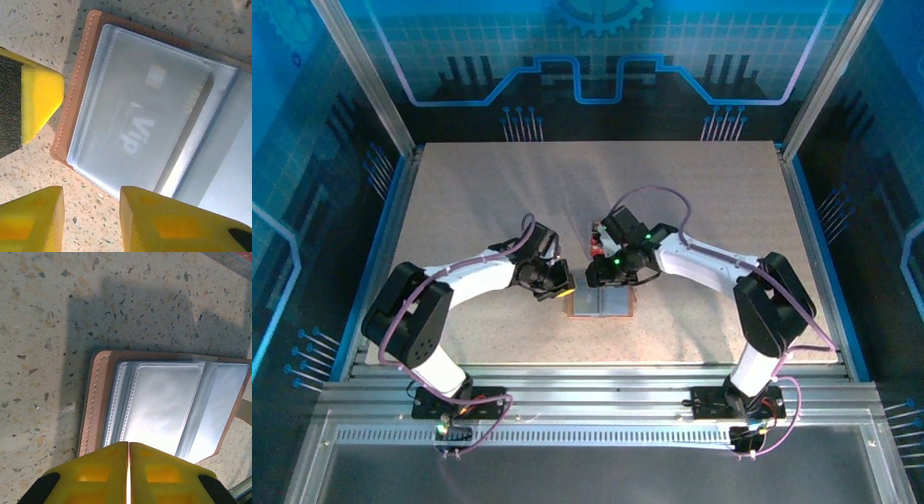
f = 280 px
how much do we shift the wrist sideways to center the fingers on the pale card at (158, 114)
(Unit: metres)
0.035 meters to the right.
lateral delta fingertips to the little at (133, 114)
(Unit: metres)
0.023 meters to the right.
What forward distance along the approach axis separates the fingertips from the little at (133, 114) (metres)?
0.064 meters.
